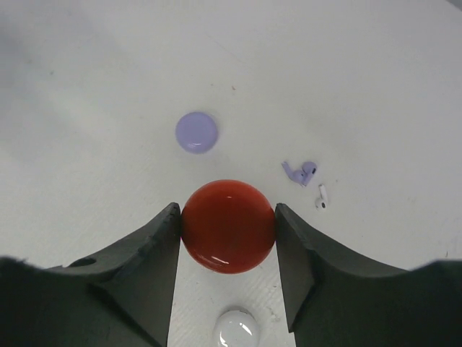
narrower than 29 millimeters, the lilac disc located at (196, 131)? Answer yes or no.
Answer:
no
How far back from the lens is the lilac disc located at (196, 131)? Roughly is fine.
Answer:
0.33 meters
